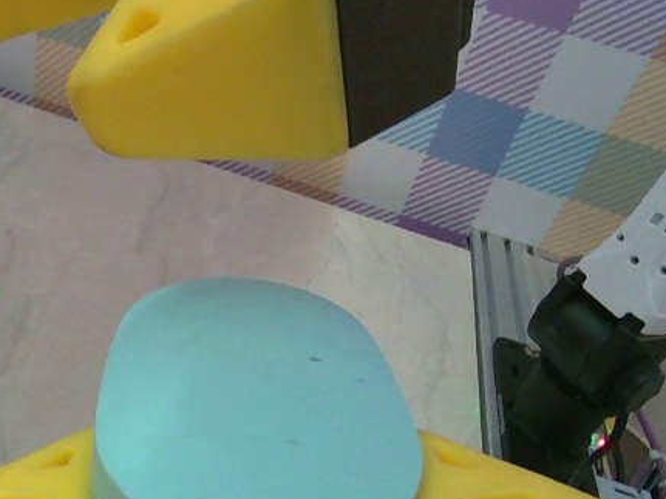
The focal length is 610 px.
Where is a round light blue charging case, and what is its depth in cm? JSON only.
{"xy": [258, 465], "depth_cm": 6.2}
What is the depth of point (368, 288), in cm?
62.2
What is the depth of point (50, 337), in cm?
48.1
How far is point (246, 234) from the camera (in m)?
0.66
